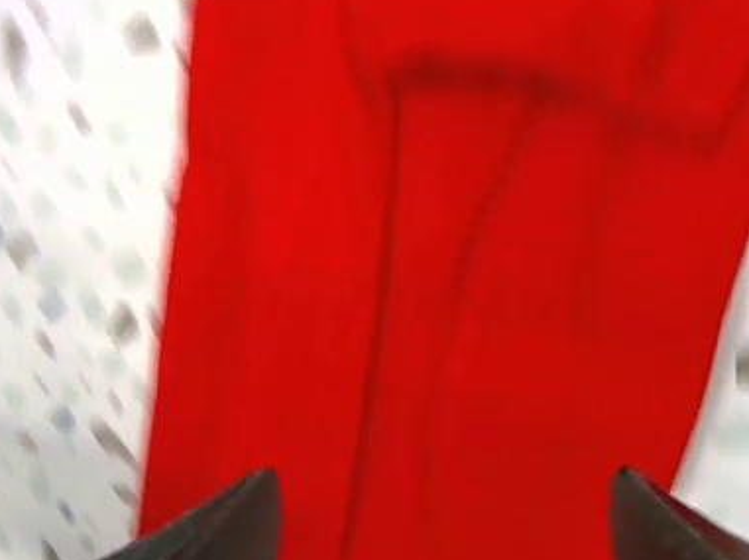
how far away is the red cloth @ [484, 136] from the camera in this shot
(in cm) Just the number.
29.3

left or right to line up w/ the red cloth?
right

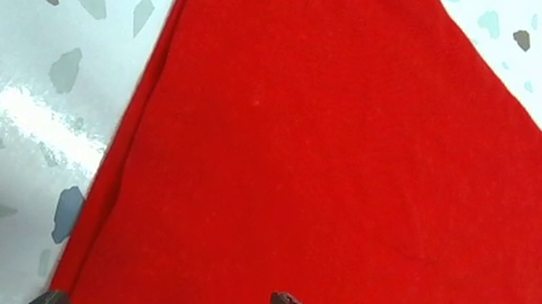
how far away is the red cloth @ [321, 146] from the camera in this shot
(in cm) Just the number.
24.5

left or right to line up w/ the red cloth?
right

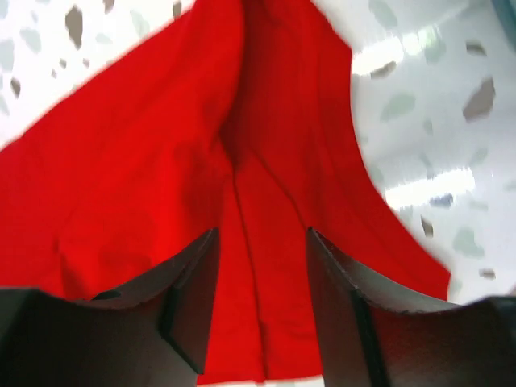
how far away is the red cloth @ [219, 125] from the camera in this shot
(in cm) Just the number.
19.7

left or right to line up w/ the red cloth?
left

